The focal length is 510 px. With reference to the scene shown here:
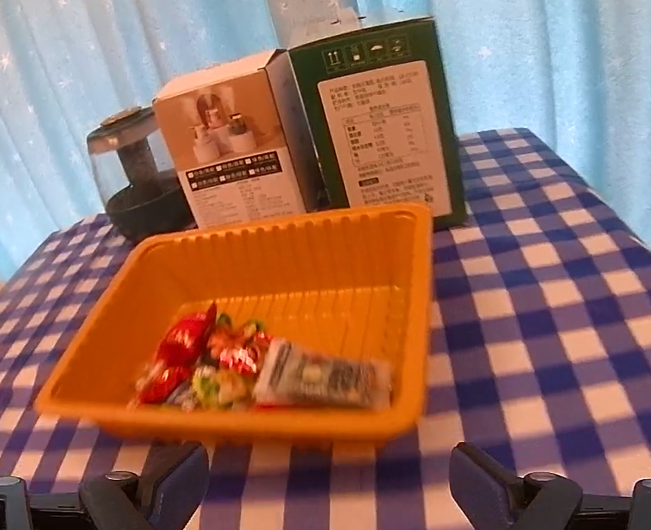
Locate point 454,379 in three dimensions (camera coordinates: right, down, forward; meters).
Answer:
(0.087, 0.076, 0.333)

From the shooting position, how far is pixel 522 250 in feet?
1.406

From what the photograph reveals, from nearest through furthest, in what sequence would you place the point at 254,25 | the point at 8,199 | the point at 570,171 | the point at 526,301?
1. the point at 526,301
2. the point at 570,171
3. the point at 254,25
4. the point at 8,199

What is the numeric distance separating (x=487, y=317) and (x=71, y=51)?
2.926ft

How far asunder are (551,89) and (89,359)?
2.187ft

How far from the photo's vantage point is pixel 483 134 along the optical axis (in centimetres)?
68.3

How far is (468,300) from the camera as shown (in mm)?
390

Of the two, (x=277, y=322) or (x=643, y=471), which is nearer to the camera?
(x=643, y=471)

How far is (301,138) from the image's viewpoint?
22.21 inches

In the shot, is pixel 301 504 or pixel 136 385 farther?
pixel 136 385

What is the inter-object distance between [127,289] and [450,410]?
28.7 cm

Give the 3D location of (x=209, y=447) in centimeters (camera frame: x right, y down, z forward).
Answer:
(-8.1, 12.4, 33.2)

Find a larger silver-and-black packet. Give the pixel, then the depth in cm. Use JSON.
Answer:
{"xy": [324, 379], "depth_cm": 31.4}

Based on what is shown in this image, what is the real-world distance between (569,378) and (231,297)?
29.8 cm

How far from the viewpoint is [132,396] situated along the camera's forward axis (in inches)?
15.43

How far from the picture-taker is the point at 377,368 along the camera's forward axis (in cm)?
32.6

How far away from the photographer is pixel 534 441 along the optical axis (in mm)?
274

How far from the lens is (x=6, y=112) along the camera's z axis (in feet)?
3.056
